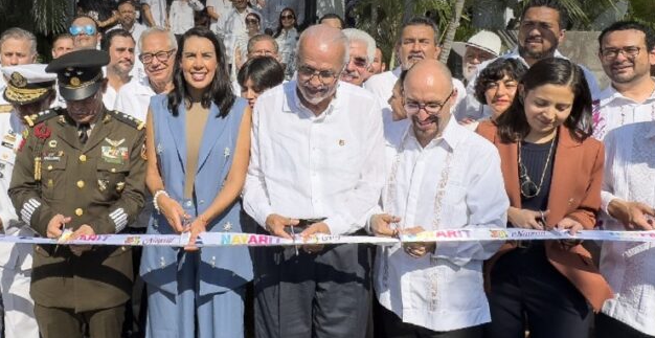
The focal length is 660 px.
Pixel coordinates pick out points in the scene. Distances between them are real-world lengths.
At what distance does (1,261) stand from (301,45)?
1869mm

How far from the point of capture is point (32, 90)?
10.7ft

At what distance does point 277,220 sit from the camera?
289 centimetres

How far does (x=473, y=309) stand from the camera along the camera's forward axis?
2850mm

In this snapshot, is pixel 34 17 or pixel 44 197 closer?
pixel 44 197

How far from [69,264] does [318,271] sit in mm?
1125

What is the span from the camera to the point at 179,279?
305 cm

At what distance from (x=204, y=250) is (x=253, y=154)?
50 centimetres

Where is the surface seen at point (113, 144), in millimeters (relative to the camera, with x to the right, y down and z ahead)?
(-973, -110, 2981)

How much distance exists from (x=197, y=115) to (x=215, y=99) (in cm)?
11

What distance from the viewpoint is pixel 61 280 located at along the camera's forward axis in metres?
2.96

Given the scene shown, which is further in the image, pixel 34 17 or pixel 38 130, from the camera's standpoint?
pixel 34 17

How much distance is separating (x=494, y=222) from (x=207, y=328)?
1.37 meters

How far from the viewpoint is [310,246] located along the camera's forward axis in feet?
9.60

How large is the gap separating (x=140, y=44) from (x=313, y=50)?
1.55m

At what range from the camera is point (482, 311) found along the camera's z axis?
287 cm

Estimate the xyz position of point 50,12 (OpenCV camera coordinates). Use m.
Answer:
(-4.00, -2.27, 9.41)

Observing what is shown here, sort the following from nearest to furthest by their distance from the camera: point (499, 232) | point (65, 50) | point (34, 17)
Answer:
point (499, 232) → point (65, 50) → point (34, 17)

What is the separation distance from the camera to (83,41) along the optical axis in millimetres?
4884

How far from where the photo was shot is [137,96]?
167 inches

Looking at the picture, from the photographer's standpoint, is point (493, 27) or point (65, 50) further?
point (493, 27)

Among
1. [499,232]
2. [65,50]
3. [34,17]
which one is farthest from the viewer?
[34,17]

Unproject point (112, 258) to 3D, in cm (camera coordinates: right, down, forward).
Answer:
(-98, 41, 300)
